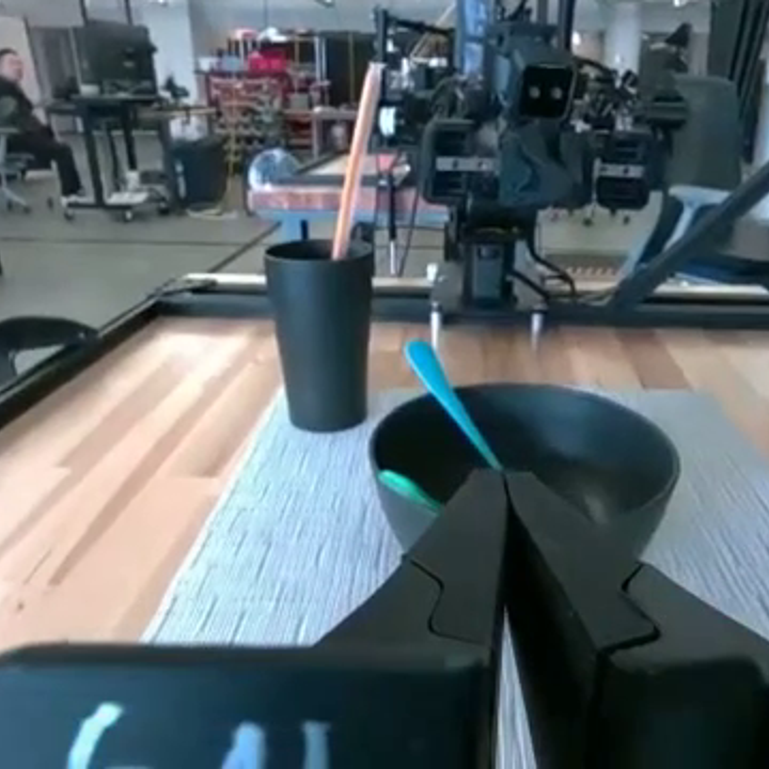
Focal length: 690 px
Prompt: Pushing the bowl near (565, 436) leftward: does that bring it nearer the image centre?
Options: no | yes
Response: yes

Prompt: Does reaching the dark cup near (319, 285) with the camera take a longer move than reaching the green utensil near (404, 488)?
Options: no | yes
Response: yes

